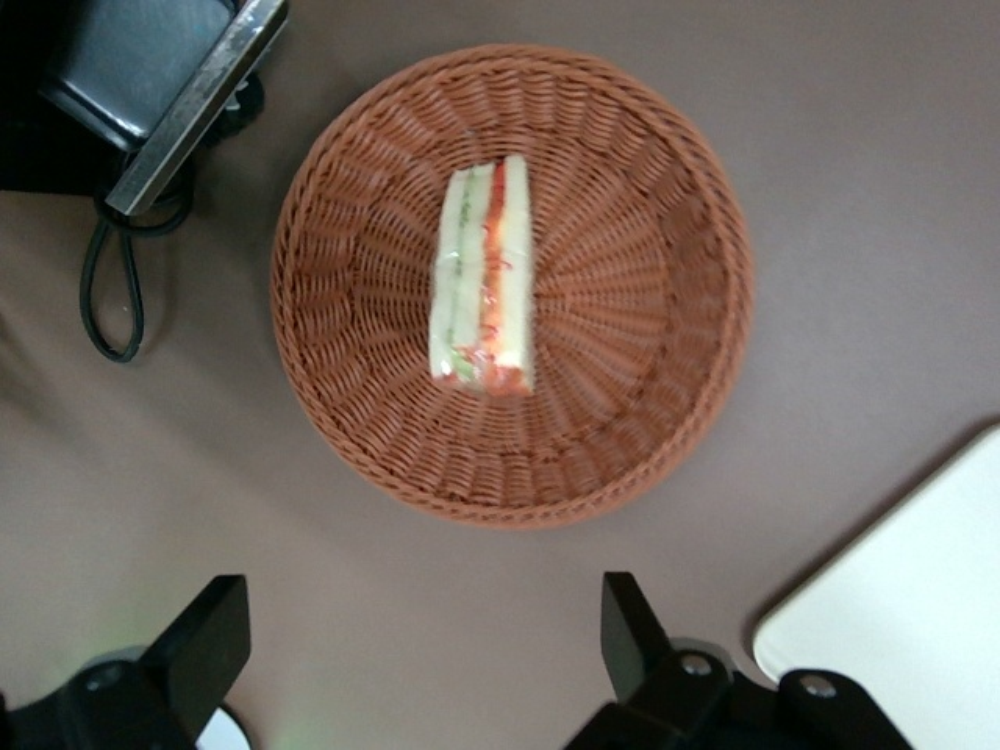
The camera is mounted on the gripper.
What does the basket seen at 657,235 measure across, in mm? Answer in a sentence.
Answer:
The real-world width of the basket seen at 657,235 is close to 291 mm.
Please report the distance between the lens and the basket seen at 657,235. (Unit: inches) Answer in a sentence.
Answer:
The basket seen at 657,235 is at a depth of 15.5 in.
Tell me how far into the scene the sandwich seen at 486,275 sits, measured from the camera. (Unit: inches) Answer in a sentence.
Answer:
From the lens, the sandwich seen at 486,275 is about 12.9 in away.
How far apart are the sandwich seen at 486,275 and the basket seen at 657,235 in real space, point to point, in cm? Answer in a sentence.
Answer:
The distance separating the sandwich seen at 486,275 and the basket seen at 657,235 is roughly 13.3 cm.
